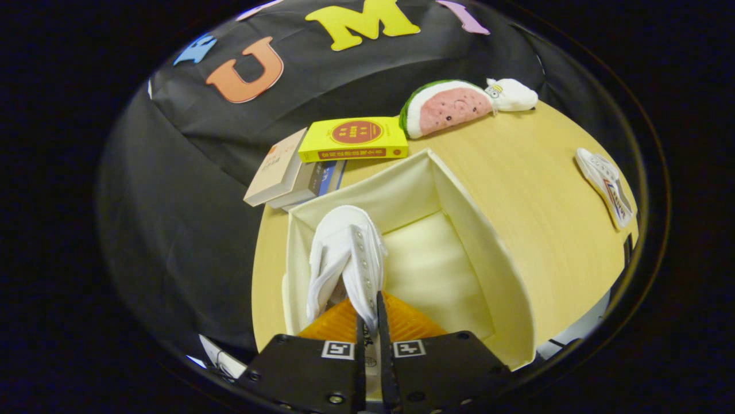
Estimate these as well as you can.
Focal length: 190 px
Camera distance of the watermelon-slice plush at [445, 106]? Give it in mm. 366 millimetres
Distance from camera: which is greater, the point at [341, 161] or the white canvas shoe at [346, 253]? the point at [341, 161]
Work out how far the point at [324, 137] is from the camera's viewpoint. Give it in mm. 438 millimetres
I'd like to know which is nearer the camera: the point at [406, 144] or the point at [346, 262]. the point at [346, 262]
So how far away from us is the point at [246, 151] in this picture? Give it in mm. 647 millimetres
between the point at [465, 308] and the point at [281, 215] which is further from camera the point at [281, 215]
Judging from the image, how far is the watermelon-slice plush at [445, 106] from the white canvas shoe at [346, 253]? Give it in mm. 452 millimetres
